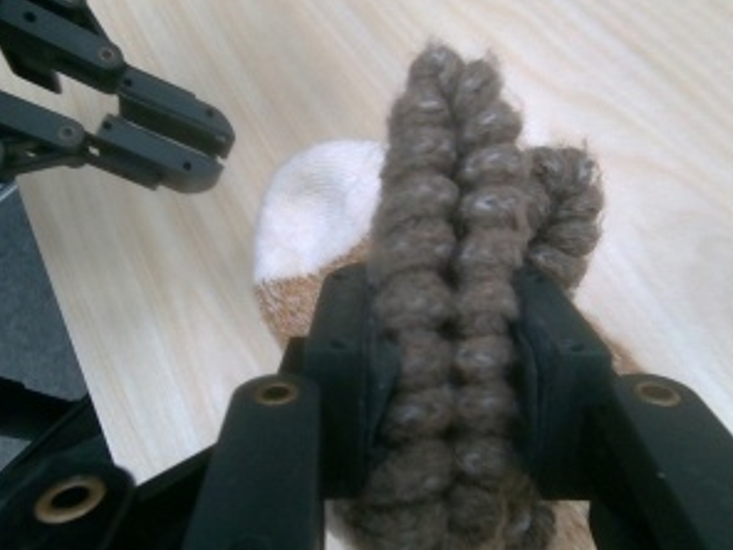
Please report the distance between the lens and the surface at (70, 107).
311 mm.
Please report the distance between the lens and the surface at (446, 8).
261 mm.
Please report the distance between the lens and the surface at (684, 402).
66 mm.
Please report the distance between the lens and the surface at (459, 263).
87 mm.
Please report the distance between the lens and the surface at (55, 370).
1020 mm.
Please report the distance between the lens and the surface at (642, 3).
233 mm.
